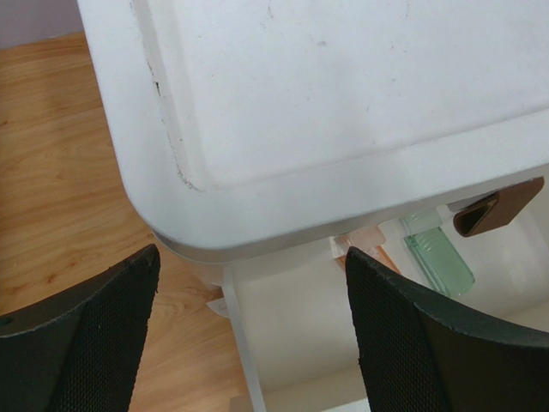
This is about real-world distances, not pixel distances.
From pixel x=463, y=334, how far is pixel x=402, y=372? Don't use digits.
Thirty millimetres
Estimate how far pixel x=423, y=382 lies from pixel x=53, y=153 in the physical scene. Don't use digits.
Three hundred eighty-six millimetres
Tell which is farther away: pixel x=311, y=383 or pixel x=4, y=43.
Pixel x=4, y=43
How much further away from here is pixel x=53, y=153 than pixel x=463, y=334? Don't use digits.
Two hundred eighty-nine millimetres
